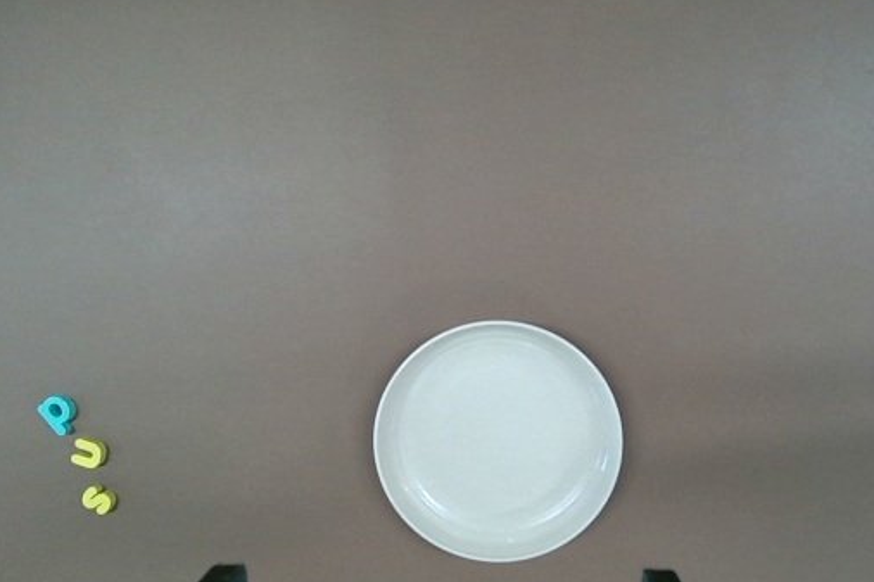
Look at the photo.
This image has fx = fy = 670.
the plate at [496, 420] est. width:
20 centimeters
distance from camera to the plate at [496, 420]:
55 centimeters
